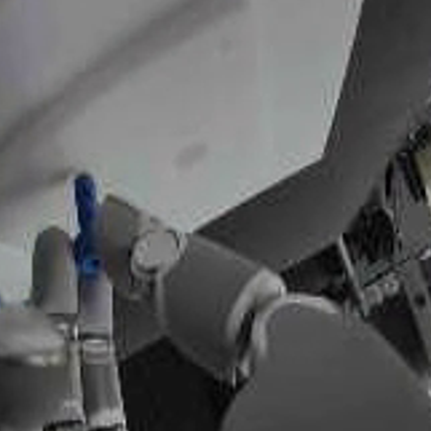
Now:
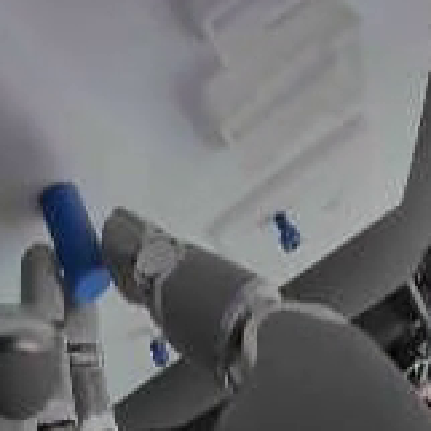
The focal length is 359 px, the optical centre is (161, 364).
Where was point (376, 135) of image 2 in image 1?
[269, 31]
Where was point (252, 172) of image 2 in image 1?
out of view
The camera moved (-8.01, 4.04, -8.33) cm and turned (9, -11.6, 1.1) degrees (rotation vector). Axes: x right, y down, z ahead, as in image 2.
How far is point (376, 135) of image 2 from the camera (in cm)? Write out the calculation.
Same point in image 1: (269, 31)
Lens distortion: too large to triangulate
Estimated depth ≈ 18.6 cm
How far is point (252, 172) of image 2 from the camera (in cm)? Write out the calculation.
Same point in image 1: out of view, so can't triangulate
Estimated depth ≈ 18.2 cm
